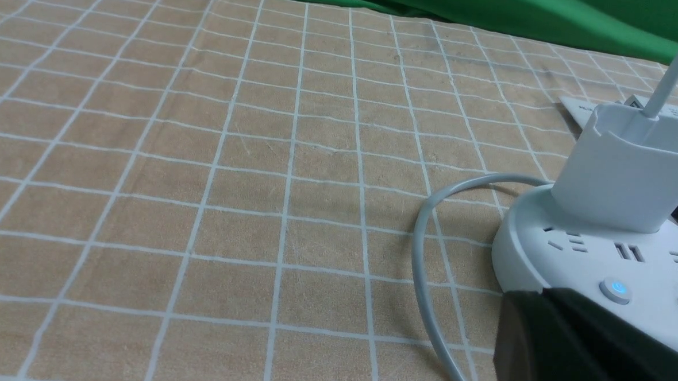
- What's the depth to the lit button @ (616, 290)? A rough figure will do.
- 10 inches.
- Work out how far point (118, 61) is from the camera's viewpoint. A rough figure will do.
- 18 inches.
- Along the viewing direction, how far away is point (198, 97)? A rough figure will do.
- 17 inches.
